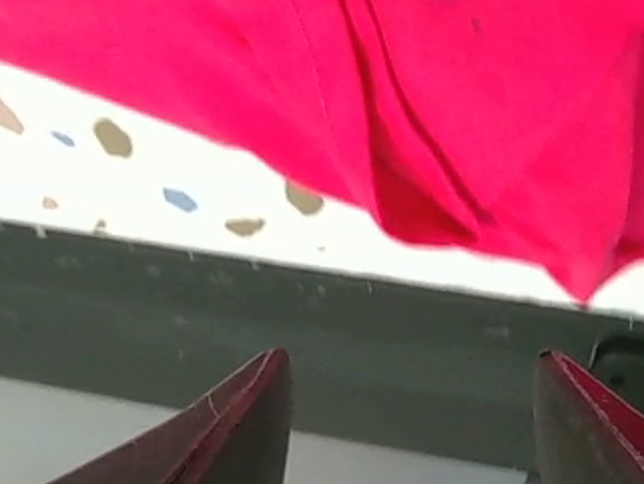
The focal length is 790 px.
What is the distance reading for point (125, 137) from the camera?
289 mm

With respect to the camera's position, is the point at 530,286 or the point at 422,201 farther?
the point at 530,286

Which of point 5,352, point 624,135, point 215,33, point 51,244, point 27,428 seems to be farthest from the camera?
point 27,428

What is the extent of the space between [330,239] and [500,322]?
74mm

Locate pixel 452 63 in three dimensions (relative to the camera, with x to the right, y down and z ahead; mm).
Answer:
(36, -49, 216)

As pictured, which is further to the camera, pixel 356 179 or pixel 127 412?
pixel 127 412

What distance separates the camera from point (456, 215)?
24.3cm

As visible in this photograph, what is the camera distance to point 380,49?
212 millimetres

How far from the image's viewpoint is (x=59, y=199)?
321mm

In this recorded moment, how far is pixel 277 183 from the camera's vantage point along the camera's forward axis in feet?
0.934

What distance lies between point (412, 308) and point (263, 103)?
105 mm

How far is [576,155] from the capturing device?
0.218m

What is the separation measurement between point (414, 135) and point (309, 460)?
229 mm

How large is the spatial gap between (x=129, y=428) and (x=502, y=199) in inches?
10.56

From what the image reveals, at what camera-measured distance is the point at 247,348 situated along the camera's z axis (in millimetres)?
349

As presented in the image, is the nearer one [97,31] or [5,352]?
[97,31]

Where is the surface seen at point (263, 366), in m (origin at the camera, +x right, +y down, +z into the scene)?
(-0.010, 0.021, 0.134)

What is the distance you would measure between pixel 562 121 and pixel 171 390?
24.4cm

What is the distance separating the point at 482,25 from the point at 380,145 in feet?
0.150

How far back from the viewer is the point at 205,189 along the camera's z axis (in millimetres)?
296

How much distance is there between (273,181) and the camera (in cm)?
28.5

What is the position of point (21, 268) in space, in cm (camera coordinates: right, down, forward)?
(-12.8, 1.1, 35.4)

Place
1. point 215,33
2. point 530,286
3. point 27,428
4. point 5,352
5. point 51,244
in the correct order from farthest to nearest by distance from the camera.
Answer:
point 27,428, point 5,352, point 51,244, point 530,286, point 215,33
